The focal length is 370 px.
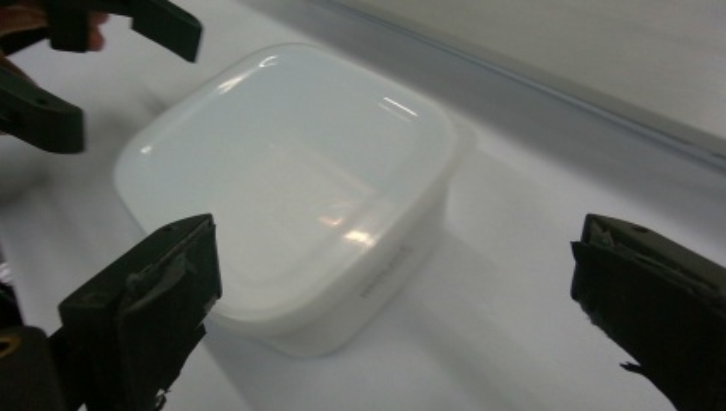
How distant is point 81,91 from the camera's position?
1.036ft

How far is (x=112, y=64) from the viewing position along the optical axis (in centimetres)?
33.4

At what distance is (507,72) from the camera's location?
0.24 metres

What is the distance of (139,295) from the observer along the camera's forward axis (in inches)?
2.43

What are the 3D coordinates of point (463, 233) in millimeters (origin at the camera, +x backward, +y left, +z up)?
(-187, -51, -14)

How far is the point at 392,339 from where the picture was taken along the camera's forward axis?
0.17m

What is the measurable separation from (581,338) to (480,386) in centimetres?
4.6

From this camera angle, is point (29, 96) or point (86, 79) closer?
point (29, 96)

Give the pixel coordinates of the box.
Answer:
(295, 184)

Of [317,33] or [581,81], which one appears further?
[317,33]

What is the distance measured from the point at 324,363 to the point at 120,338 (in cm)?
12.0

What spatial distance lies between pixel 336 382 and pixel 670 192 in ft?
0.60

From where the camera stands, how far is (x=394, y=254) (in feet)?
0.61

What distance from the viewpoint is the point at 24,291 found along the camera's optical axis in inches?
8.28

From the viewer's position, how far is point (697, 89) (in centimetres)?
19.2

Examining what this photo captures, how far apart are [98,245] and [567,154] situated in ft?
0.90

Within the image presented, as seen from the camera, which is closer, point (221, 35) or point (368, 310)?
point (368, 310)

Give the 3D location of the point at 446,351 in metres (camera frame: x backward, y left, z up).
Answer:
(-0.158, -0.036, -0.063)
